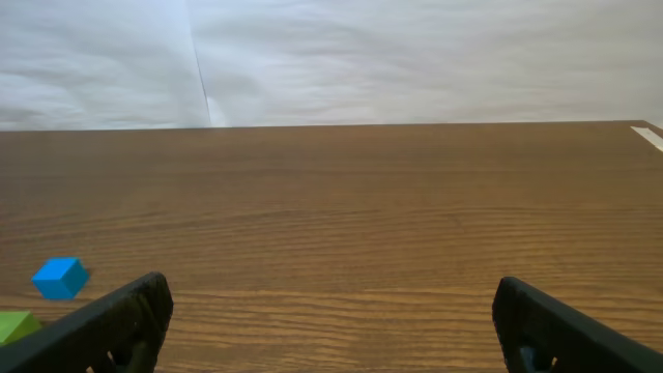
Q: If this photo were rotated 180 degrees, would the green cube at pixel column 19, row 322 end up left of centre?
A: no
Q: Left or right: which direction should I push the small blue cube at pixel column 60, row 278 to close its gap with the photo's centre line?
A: right
